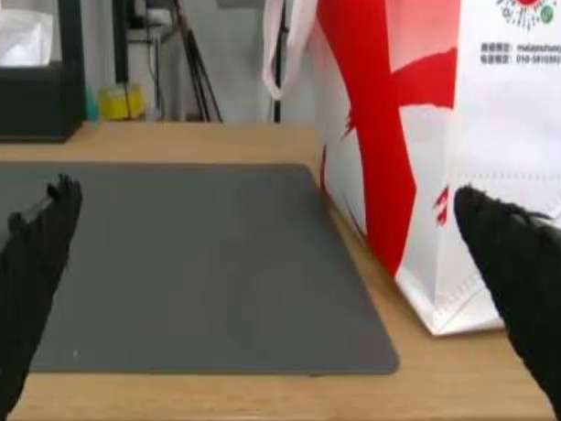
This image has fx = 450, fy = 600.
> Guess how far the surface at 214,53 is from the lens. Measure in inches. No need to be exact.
119
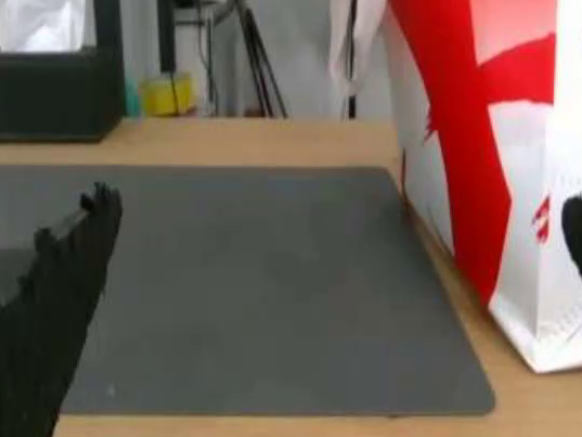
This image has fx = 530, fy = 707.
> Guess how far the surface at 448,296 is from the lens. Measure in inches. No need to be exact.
16
